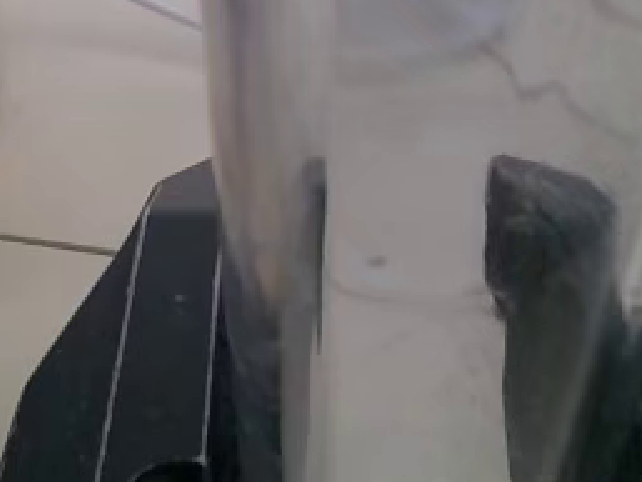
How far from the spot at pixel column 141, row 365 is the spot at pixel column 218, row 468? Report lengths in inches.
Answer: 0.3 inches
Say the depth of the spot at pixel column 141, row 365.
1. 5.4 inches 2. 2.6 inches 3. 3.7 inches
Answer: 2. 2.6 inches
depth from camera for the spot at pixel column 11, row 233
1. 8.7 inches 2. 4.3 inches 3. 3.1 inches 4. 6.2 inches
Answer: 1. 8.7 inches
